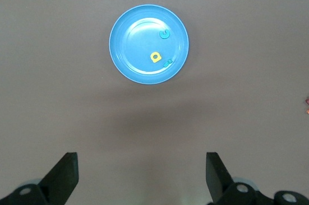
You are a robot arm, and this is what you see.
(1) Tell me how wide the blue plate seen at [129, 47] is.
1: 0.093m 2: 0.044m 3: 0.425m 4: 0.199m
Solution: 4
